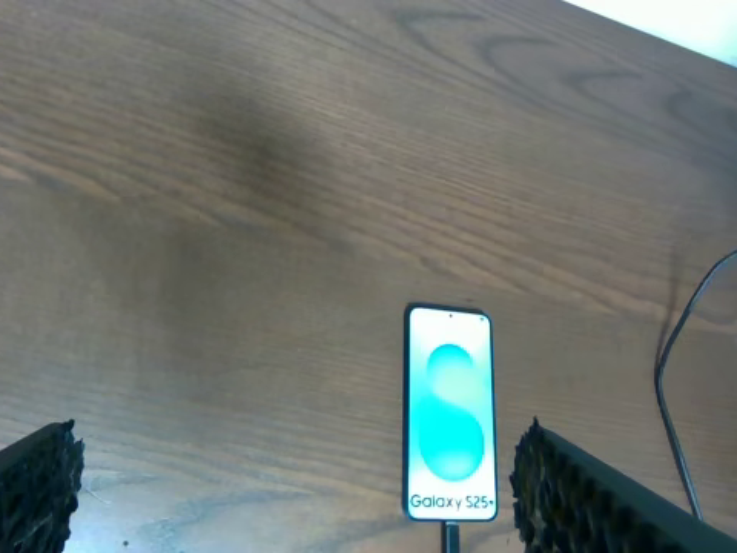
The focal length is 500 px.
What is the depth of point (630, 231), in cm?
49.1
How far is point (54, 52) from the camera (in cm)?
37.4
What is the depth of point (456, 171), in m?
0.450
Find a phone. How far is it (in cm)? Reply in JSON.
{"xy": [449, 398], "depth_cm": 38.4}
